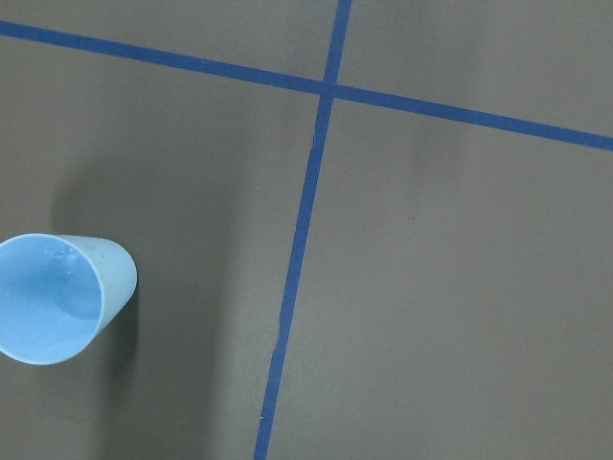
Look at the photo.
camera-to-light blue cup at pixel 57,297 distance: 12.8 in
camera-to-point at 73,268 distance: 13.1 in
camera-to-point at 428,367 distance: 14.0 in
